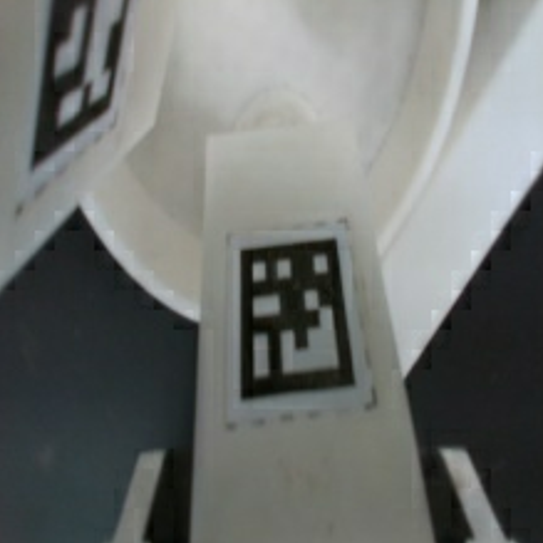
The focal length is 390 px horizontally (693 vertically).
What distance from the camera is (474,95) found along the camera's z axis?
100 mm

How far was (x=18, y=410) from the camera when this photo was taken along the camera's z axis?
17.2 centimetres

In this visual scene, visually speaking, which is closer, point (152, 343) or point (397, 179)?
point (397, 179)

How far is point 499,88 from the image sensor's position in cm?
9.7

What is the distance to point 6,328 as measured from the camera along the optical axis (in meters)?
0.16

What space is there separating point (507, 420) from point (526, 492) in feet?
0.08

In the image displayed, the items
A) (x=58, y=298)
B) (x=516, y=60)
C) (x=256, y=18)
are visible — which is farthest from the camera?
(x=58, y=298)

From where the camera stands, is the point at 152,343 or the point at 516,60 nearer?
the point at 516,60

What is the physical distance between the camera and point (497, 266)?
0.14 m

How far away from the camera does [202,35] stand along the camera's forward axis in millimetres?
123

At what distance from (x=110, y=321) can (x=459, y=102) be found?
0.13m

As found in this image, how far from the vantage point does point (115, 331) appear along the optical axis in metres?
0.16

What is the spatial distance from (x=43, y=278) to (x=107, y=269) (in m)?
0.03

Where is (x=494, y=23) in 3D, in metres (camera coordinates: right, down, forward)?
(0.060, -0.037, 0.104)

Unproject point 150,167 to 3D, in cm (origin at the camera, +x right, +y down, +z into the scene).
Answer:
(-4.1, -2.0, 13.3)

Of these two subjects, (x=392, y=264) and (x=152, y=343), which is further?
(x=152, y=343)

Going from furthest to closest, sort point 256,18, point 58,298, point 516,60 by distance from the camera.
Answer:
1. point 58,298
2. point 256,18
3. point 516,60

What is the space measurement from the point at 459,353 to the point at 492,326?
0.01m

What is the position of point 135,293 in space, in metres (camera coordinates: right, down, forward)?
(-0.052, 0.005, 0.151)

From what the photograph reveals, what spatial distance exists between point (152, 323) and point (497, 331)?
0.425 feet

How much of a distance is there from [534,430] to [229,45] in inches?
5.59

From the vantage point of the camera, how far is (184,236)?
137 millimetres

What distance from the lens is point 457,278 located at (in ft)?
0.36
